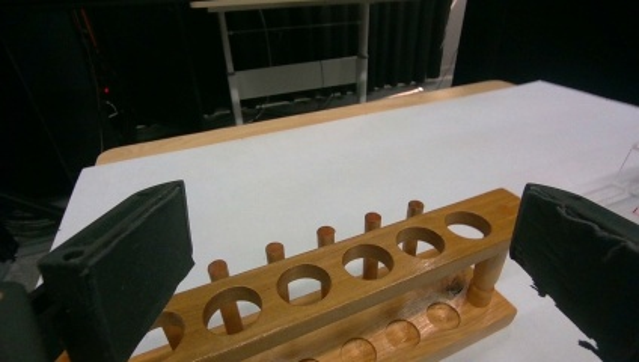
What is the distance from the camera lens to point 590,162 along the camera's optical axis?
1.260 feet

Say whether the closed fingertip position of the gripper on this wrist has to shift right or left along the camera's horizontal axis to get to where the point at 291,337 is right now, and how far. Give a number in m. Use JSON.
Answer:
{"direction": "left", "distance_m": 0.020}

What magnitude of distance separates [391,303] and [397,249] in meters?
0.072

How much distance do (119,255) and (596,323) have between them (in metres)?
0.092

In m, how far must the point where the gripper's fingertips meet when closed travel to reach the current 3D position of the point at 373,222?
0.082

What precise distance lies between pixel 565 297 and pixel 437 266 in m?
0.076

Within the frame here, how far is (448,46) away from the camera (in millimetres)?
2634

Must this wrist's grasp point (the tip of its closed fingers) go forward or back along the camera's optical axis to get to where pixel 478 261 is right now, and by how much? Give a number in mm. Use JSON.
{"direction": "forward", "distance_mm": 42}

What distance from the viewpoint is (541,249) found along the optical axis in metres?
0.075

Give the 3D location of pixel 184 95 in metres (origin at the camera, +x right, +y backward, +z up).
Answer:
(-0.674, -1.625, 0.428)

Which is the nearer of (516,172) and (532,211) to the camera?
(532,211)

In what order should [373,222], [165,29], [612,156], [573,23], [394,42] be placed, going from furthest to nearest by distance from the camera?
[394,42] → [165,29] → [573,23] → [612,156] → [373,222]

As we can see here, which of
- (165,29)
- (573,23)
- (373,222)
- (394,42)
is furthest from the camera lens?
(394,42)

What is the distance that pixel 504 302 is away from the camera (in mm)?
209

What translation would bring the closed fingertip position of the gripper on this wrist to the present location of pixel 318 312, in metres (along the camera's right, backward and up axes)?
(-0.010, -0.012, -0.043)

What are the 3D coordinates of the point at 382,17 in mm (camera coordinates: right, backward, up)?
(429, -2251, 1135)

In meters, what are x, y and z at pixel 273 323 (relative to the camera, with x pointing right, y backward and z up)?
(-0.017, -0.122, -0.053)

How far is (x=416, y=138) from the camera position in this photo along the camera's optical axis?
1.481ft

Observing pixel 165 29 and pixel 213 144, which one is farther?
pixel 165 29

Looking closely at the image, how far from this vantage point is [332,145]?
437mm

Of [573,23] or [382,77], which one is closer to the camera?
[573,23]

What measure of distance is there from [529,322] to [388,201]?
0.503ft

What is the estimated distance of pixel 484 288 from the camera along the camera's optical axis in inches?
7.79

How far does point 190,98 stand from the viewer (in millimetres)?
1614

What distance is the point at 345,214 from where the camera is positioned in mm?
314

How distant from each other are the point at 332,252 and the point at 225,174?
26.0cm

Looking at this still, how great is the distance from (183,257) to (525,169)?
1.307 ft
